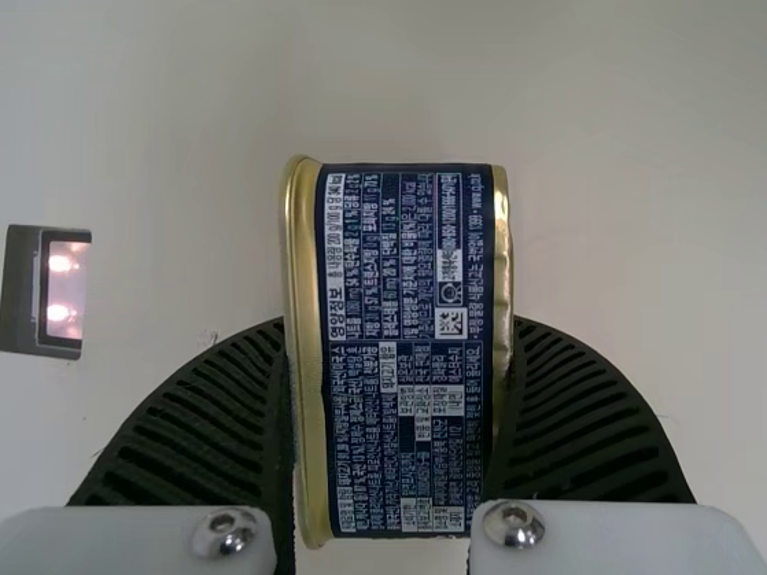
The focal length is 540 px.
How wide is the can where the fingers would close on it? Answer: 4.7 cm
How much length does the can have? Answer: 8.1 cm
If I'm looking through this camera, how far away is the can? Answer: 11.1 cm
